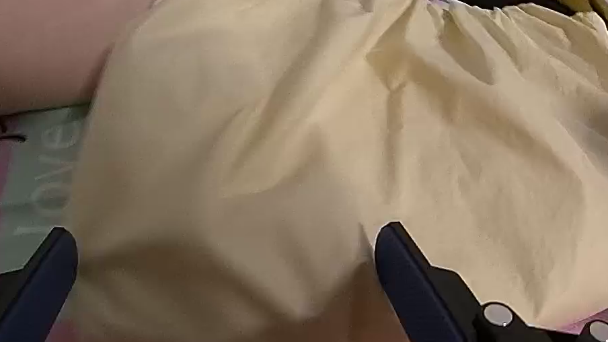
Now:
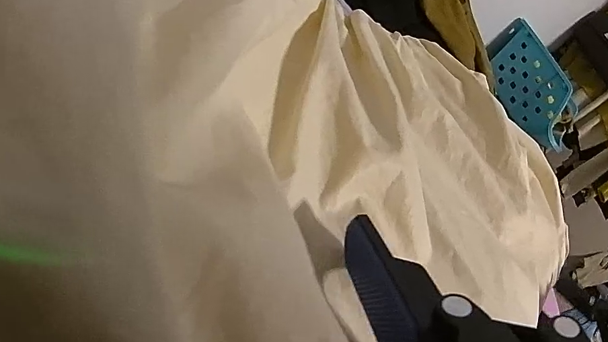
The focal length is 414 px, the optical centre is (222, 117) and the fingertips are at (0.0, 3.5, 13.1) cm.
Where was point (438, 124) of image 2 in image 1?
[546, 69]
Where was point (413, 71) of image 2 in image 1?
[515, 34]
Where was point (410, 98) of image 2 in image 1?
[517, 56]
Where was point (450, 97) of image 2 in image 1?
[555, 45]
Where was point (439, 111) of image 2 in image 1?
[545, 58]
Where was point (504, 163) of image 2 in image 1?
out of view
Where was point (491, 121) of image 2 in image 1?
[596, 52]
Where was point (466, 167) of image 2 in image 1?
[581, 97]
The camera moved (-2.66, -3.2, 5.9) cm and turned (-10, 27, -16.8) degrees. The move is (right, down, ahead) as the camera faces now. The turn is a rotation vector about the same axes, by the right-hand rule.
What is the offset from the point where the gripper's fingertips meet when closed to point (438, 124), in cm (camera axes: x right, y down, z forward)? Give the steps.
Match in image 1: (546, 69)
Lens distortion: too large to triangulate
Depth by eye ~ 22.6 cm
Right of the camera ~ 13.1 cm
Down from the camera ~ 0.4 cm
Offset = (right, down, depth) - fingertips = (13.1, 0.4, 22.6) - (0.0, 3.5, 13.1) = (13.1, -3.1, 9.5) cm
Would the fingertips close on that exact spot? no
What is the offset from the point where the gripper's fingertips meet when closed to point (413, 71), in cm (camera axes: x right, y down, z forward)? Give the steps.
Match in image 1: (515, 34)
Lens distortion: too large to triangulate
Depth by eye ~ 24.8 cm
Right of the camera ~ 12.4 cm
Down from the camera ~ -3.1 cm
Offset = (right, down, depth) - fingertips = (12.4, -3.1, 24.8) - (0.0, 3.5, 13.1) = (12.4, -6.6, 11.7) cm
Would the fingertips close on that exact spot? no
